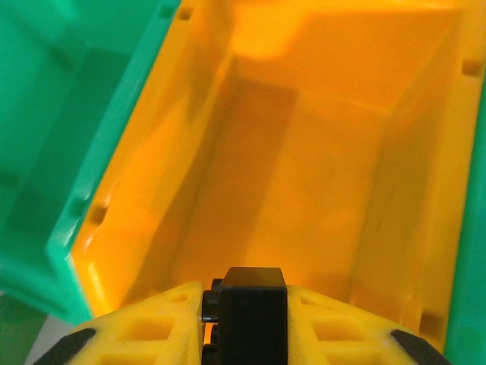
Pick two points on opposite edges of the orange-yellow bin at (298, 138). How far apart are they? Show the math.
True size: about 12.1 cm
Opposite edges: (121, 141), (467, 174)
Apparent size = sqrt((467 - 121)^2 + (174 - 141)^2) = 348 px
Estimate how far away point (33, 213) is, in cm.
19.6
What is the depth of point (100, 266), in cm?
10.9
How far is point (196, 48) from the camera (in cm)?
13.2
